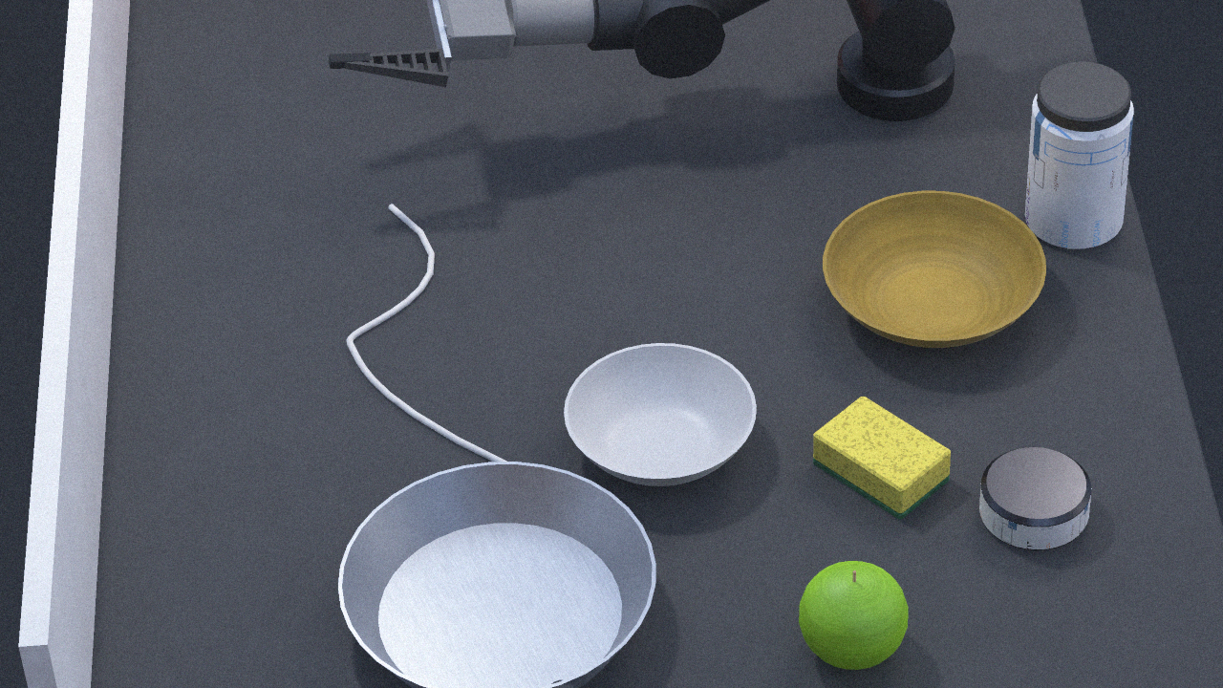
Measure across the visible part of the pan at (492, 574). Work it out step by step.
Physical span ≈ 23.9 cm
Opposite edges: (339, 574), (654, 574)
Apparent span = 654 − 339 = 315 px
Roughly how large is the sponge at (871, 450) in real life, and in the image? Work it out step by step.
Physical span ≈ 10.0 cm
Opposite edges: (828, 422), (935, 491)
Apparent span = √((935 − 828)² + (491 − 422)²) = 127 px
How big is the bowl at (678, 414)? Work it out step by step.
Physical span ≈ 15.1 cm
Opposite edges: (564, 414), (755, 414)
Apparent span = 755 − 564 = 191 px
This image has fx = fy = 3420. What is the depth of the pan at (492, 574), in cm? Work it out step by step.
Depth = focal length × physical span / apparent span = 3420 × 23.9 / 315 = 259.5 cm
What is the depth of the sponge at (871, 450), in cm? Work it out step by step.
Depth = focal length × physical span / apparent span = 3420 × 10.0 / 127 = 269.3 cm
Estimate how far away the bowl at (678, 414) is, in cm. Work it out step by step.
Depth = focal length × physical span / apparent span = 3420 × 15.1 / 191 = 270.4 cm
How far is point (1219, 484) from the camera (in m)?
3.95
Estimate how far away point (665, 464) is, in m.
2.71
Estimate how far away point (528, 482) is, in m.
2.66
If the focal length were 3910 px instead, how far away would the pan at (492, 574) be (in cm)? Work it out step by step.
Depth = focal length × physical span / apparent span = 3910 × 23.9 / 315 = 296.7 cm
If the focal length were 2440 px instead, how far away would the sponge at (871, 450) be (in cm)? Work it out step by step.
Depth = focal length × physical span / apparent span = 2440 × 10.0 / 127 = 192.1 cm
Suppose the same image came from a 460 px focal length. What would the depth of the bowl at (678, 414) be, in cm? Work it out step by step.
Depth = focal length × physical span / apparent span = 460 × 15.1 / 191 = 36.4 cm
